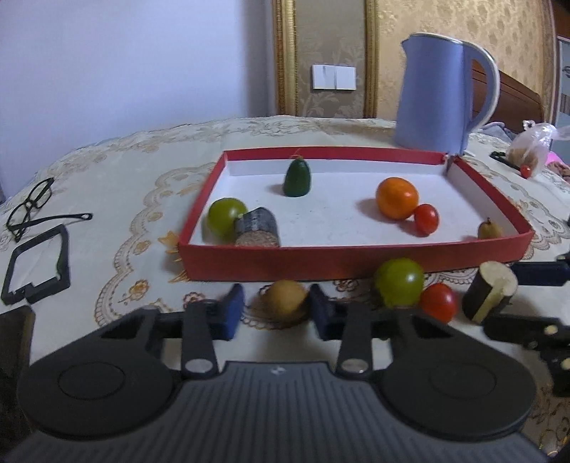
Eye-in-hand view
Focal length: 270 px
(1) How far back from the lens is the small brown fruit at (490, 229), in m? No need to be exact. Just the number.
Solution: 0.19
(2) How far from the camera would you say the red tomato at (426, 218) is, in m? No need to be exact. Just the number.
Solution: 0.21
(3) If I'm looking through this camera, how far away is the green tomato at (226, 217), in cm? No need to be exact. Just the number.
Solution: 21
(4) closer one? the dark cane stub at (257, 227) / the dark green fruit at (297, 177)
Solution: dark cane stub
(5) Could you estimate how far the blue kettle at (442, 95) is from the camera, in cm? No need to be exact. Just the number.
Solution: 35
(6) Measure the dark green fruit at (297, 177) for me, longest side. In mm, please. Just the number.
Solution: 44
